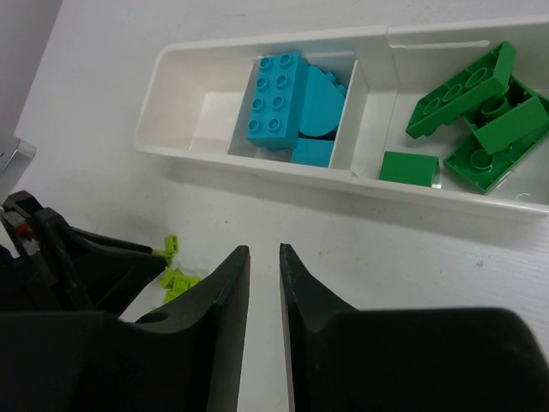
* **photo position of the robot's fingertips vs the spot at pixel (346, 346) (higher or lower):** higher
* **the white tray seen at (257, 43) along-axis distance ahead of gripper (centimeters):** 16.9
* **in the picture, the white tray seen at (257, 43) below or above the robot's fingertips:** above
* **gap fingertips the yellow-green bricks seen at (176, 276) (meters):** 0.179
